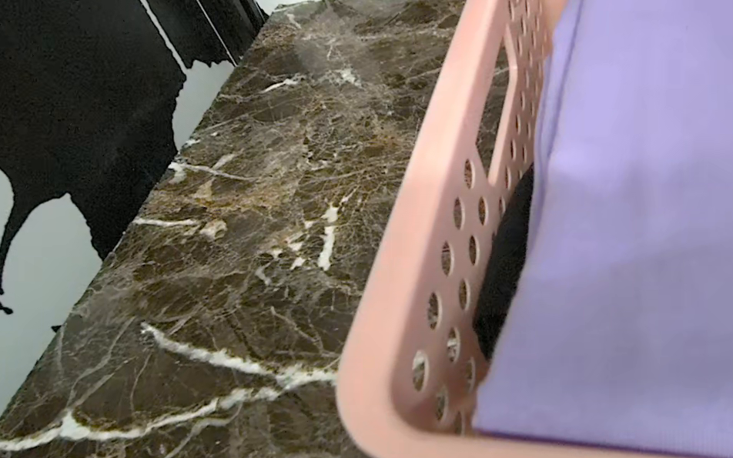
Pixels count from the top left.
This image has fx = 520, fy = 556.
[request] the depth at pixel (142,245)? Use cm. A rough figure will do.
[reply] 31 cm
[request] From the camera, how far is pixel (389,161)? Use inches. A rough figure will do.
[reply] 11 in
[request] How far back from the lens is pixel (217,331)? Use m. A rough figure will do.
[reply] 0.25 m
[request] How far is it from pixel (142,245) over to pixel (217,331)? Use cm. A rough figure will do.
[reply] 9 cm
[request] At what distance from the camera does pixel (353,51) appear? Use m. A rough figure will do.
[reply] 0.37 m
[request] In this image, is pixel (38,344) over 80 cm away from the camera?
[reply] no
